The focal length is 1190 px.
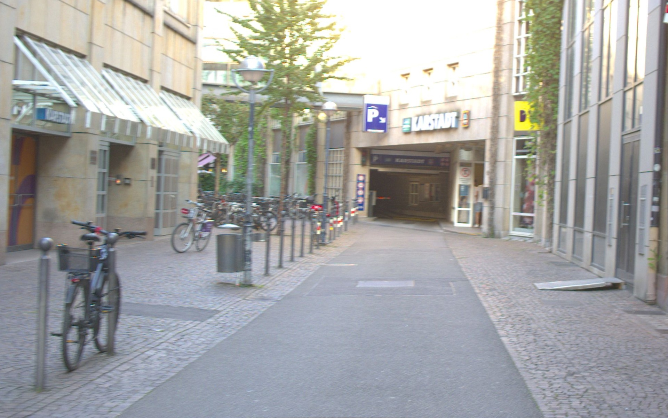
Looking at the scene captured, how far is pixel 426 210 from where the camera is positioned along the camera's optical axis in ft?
195

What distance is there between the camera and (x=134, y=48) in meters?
26.4

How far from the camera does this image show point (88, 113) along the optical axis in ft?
78.3

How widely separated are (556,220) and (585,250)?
774 centimetres

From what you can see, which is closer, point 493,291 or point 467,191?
point 493,291

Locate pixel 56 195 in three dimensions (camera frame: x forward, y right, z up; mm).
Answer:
(23938, -5518, 192)

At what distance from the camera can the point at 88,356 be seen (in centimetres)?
953

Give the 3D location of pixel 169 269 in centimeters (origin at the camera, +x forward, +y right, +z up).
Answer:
(2107, -287, -113)

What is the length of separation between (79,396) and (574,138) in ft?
69.2

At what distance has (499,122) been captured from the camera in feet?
130

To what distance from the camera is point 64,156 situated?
23873 millimetres

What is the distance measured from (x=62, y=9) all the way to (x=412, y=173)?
33.9m

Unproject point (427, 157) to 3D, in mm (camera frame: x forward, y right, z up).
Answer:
(53308, 4292, 2072)

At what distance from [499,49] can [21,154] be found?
23.5 m

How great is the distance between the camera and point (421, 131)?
46.5 m

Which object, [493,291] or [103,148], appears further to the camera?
[103,148]

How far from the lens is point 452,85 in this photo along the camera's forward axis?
144 feet

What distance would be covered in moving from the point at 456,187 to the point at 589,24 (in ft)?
98.8

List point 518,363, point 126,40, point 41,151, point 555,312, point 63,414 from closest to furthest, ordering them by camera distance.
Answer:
point 63,414, point 518,363, point 555,312, point 41,151, point 126,40

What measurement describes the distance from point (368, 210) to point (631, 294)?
3241 centimetres

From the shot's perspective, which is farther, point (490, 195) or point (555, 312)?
point (490, 195)

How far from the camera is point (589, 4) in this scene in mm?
25616

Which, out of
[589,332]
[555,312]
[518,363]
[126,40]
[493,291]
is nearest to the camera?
[518,363]
